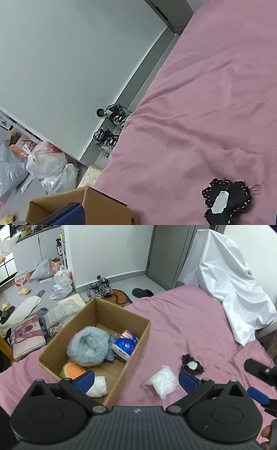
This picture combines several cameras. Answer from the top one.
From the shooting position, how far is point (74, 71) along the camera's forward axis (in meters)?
1.437

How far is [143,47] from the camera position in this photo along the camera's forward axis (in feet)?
5.382

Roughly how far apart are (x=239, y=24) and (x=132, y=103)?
1.132 m

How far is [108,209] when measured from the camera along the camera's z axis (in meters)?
0.347

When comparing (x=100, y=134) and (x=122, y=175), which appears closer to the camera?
(x=122, y=175)

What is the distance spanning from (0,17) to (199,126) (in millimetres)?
1186

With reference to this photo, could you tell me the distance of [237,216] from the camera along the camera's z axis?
0.273 meters

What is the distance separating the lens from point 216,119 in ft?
1.253

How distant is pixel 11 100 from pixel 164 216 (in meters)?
1.134

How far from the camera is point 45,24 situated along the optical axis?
1340mm

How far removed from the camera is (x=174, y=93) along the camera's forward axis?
49.5 centimetres

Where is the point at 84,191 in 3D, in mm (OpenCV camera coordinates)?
(-67, 94, 347)

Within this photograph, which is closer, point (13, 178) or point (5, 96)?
point (5, 96)

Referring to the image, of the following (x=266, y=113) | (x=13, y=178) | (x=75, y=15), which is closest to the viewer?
(x=266, y=113)

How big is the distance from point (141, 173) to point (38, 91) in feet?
3.458

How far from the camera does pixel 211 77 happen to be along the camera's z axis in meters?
0.445

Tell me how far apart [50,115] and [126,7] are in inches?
27.54

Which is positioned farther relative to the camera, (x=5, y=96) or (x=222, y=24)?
(x=5, y=96)

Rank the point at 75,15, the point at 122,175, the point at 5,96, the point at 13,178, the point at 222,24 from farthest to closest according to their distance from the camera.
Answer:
1. the point at 13,178
2. the point at 75,15
3. the point at 5,96
4. the point at 222,24
5. the point at 122,175

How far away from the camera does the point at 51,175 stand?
142.1cm

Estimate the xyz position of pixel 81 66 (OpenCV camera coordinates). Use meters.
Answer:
(-0.283, -0.230, 1.456)

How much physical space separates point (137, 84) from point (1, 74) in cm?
71.9

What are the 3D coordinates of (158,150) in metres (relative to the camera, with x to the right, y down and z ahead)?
(0.029, 0.055, 0.431)
